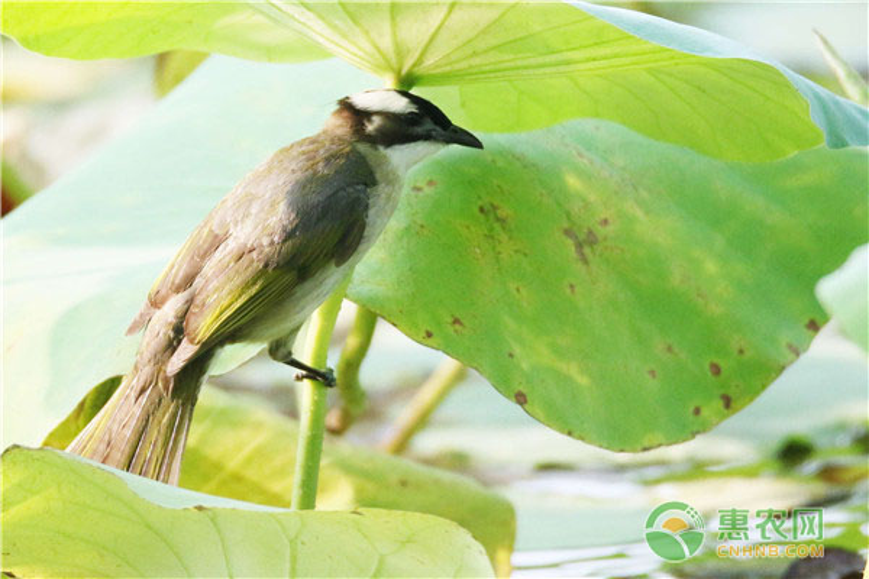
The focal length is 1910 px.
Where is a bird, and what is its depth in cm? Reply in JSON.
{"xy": [264, 268], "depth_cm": 65.9}
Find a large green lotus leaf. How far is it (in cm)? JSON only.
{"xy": [348, 471], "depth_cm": 81.9}
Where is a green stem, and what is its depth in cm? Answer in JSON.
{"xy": [315, 401], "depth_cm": 67.3}
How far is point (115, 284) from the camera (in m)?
0.748
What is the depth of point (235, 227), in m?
0.662
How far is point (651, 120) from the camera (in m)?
0.726
